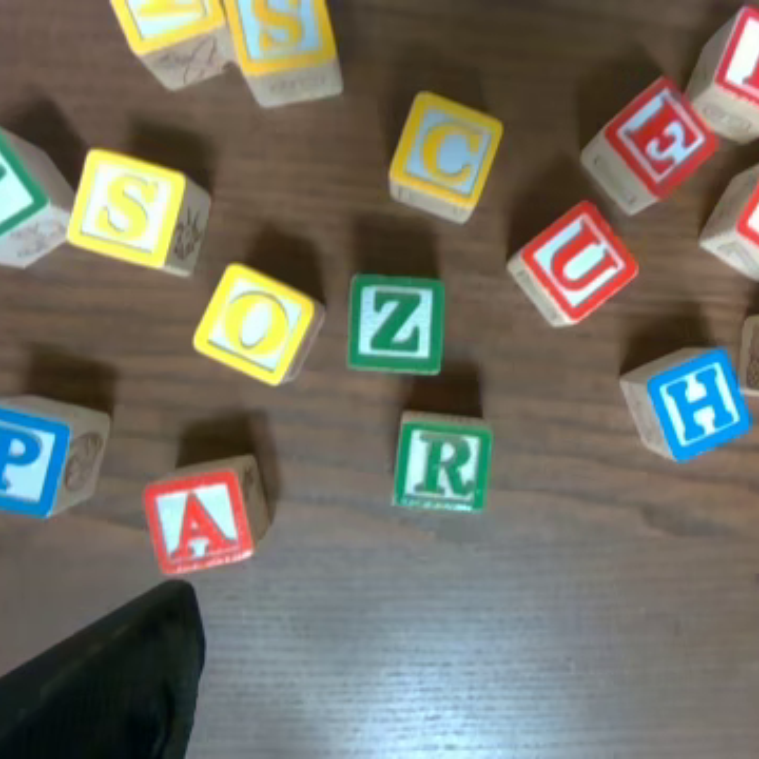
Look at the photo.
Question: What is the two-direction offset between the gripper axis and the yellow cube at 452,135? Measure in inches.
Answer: 0.4 inches to the left, then 1.8 inches up

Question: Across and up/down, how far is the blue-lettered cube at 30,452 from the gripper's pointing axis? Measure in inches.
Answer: 5.4 inches to the left, then 1.5 inches down

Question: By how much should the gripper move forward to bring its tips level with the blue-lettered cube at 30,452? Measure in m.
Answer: around 0.105 metres

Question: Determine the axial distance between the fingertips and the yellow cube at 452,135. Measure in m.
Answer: around 0.158 metres

